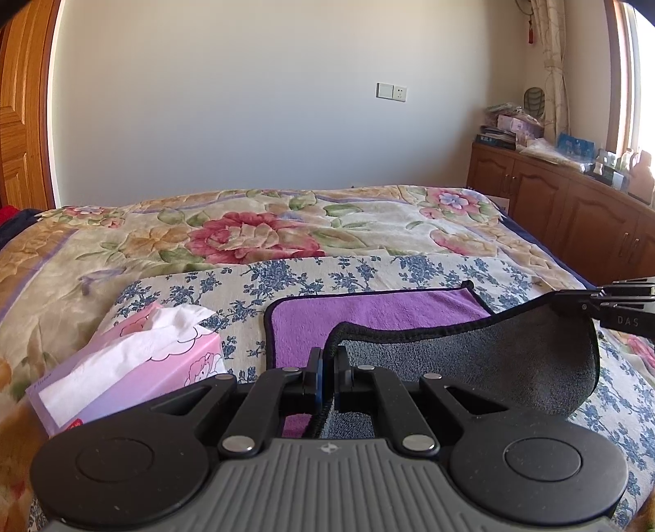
nearer of the point at x=170, y=217 and the point at x=182, y=245 = The point at x=182, y=245
nearer of the point at x=119, y=116 and the point at x=416, y=145 = The point at x=119, y=116
nearer of the point at x=436, y=277 and the point at x=125, y=125 = The point at x=436, y=277
